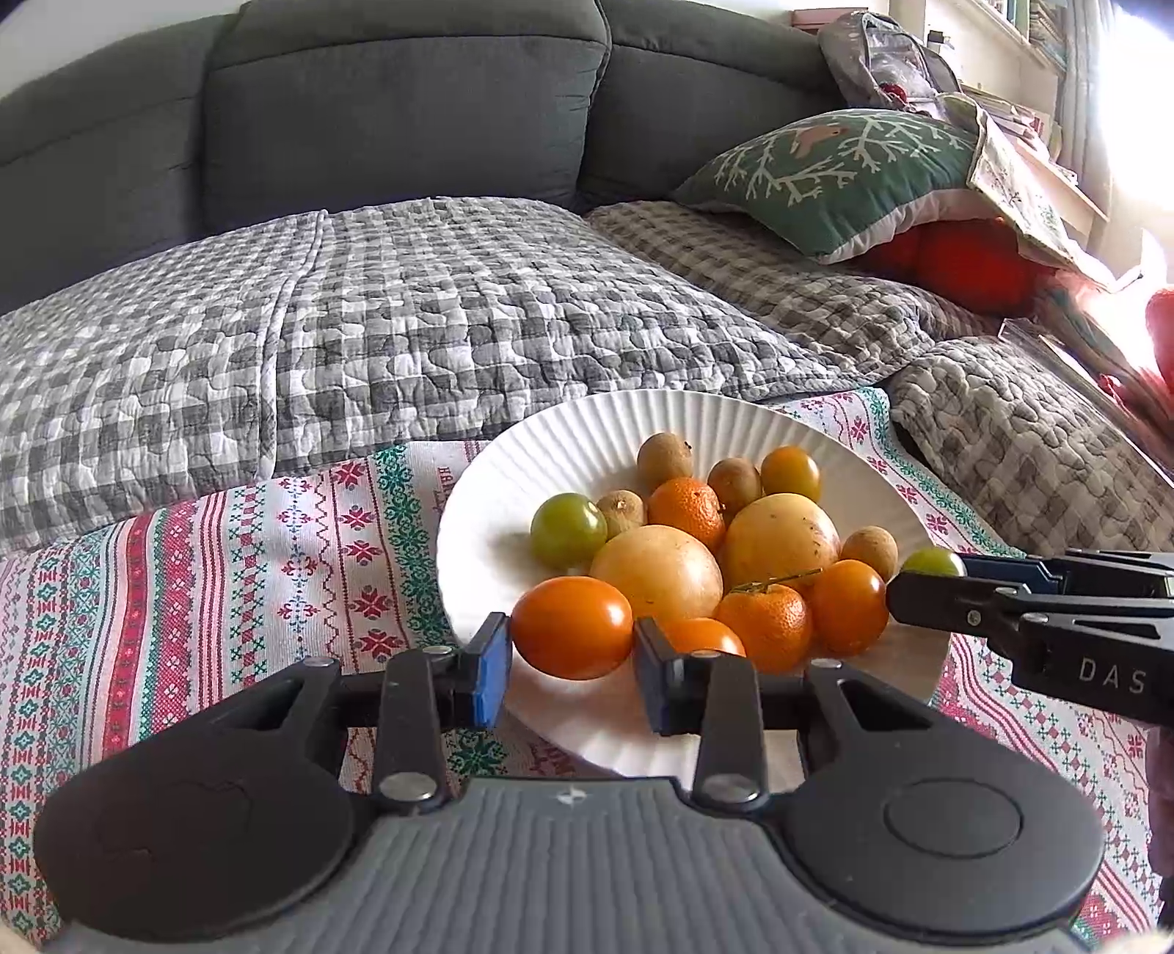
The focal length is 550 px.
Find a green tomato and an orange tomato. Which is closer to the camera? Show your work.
Green tomato: at (569, 528), depth ≈ 20.4 cm
Orange tomato: at (572, 624), depth ≈ 14.0 cm
Compare the depths: 14.0 < 20.4
Closer: orange tomato
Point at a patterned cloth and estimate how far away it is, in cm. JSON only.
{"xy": [136, 624], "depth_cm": 19.1}
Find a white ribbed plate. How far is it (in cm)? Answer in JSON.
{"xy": [580, 445], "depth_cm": 26.2}
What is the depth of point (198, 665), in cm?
17.9
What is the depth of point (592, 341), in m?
0.322
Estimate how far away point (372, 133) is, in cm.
56.3
